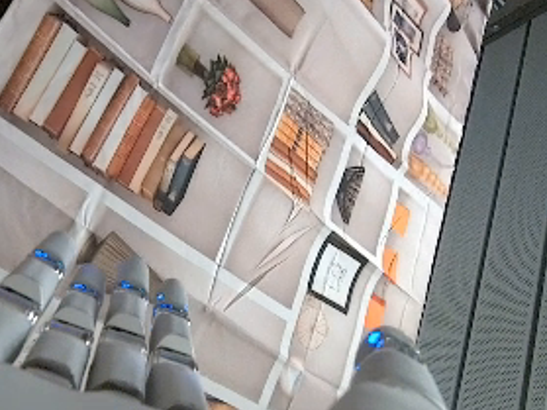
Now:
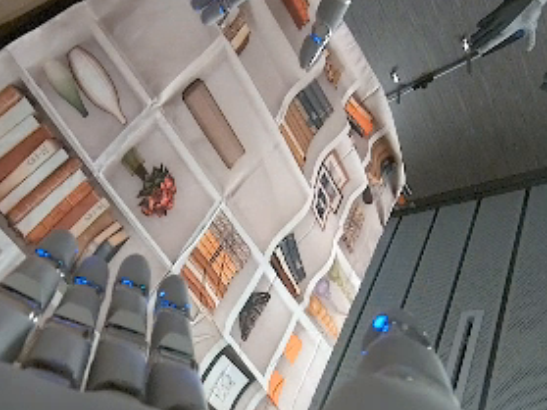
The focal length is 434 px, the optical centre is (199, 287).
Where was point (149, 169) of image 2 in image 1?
[207, 64]
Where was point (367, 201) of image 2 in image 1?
[454, 28]
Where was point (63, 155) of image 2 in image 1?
[118, 75]
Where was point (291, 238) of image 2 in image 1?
[374, 97]
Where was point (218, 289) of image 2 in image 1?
[308, 175]
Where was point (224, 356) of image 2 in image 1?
[330, 244]
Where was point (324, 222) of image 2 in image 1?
[409, 68]
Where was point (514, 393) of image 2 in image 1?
out of view
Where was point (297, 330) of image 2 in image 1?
[401, 198]
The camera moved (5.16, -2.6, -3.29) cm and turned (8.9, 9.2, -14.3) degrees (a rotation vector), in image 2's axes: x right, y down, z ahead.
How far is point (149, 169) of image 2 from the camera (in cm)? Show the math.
In image 1: (207, 64)
Lens distortion: small, but non-square pixels can throw off triangulation
Depth by eye ≈ 74.2 cm
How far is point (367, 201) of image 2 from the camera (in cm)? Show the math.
In image 1: (454, 28)
Lens distortion: small, but non-square pixels can throw off triangulation
Depth by eye ≈ 115.0 cm
